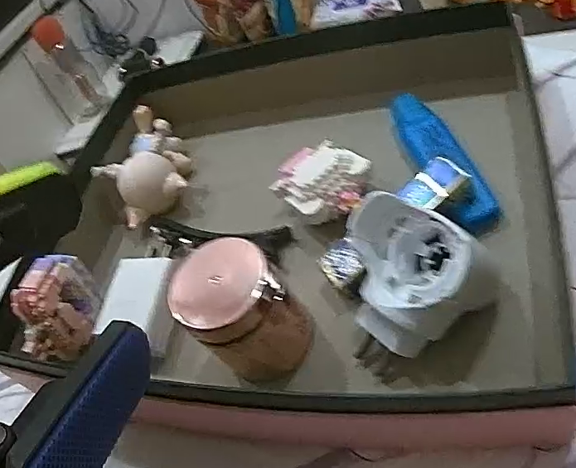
(1) Is the camera more than 77cm away from the surface at x=216, y=212?
Solution: no
(2) Is the camera more than 30cm away from the surface at x=45, y=369?
Solution: no
(3) Is the camera more than 60cm away from the surface at x=65, y=325?
Solution: no
(4) Is the camera more than 60cm away from the surface at x=304, y=250?
Solution: no
(5) Is the camera more than 21cm away from the surface at x=568, y=443?
Solution: no
(6) Is the camera more than 30cm away from the surface at x=219, y=401?
Solution: no
